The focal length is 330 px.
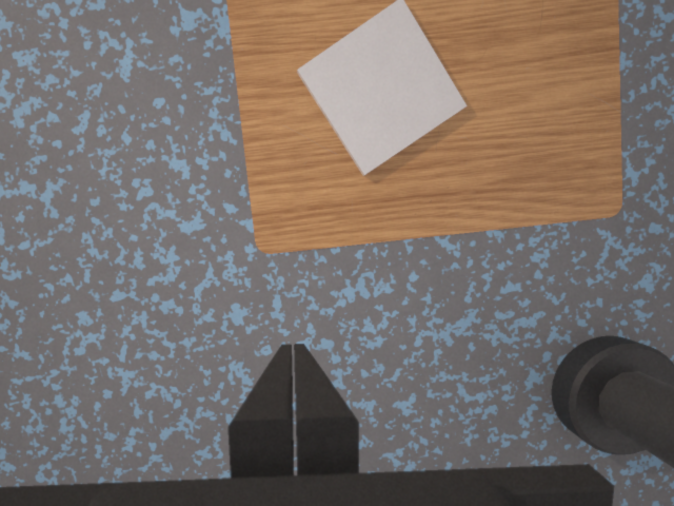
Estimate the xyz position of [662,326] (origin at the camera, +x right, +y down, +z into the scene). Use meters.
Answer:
(0.261, 0.060, 0.306)

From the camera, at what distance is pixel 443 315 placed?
0.919ft

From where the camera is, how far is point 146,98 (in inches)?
9.21

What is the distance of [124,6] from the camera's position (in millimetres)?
227

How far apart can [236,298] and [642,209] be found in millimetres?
328

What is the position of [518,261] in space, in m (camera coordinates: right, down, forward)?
(0.141, 0.007, 0.285)

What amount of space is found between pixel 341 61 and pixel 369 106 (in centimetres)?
3.8

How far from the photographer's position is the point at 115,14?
0.741 ft

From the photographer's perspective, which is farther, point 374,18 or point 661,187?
point 661,187

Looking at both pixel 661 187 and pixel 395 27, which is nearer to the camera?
pixel 395 27

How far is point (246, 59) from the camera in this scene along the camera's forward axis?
0.792 ft

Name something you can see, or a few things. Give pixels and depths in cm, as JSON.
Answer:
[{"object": "tile", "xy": [381, 86], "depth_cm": 25.2}]

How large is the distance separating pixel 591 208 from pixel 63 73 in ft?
1.362

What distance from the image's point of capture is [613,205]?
11.43 inches

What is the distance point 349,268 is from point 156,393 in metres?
0.185

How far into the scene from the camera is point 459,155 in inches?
10.63

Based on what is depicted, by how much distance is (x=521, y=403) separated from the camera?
0.971ft
